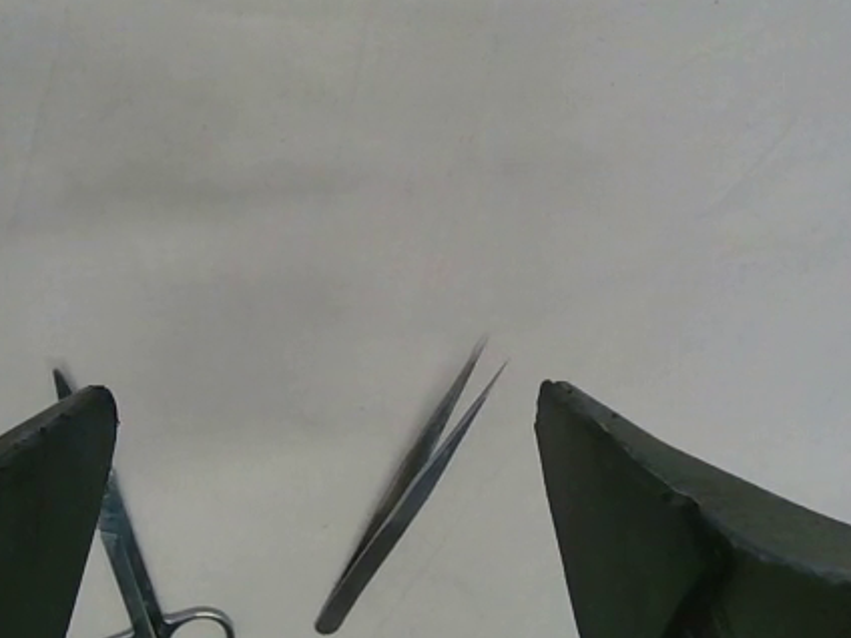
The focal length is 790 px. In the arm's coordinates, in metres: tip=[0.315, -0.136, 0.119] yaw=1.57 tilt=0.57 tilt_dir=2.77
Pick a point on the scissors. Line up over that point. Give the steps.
Scissors: pixel (153, 628)
Where the gripper would land: (263, 239)
Gap right in the picture ≈ -0.044 m
Gap up in the picture ≈ -0.145 m
Picture right, in the arm's axes = (cos(yaw), sin(yaw)) = (cos(1.57), sin(1.57)) = (0.001, 1.000)
Picture up, in the arm's axes = (-sin(yaw), cos(yaw)) = (-1.000, 0.001)
Move = gap right × picture right + gap up × picture up = -0.044 × (0.001, 1.000) + (-0.145) × (-1.000, 0.001) = (0.145, -0.044) m
New position = tip + move = (0.315, -0.136) + (0.145, -0.044) = (0.460, -0.180) m
Length of the move = √(0.145² + (-0.044)²) = 0.152 m
Lined up before the move (within 0.02 m)? 0.152 ≥ 0.02, so no
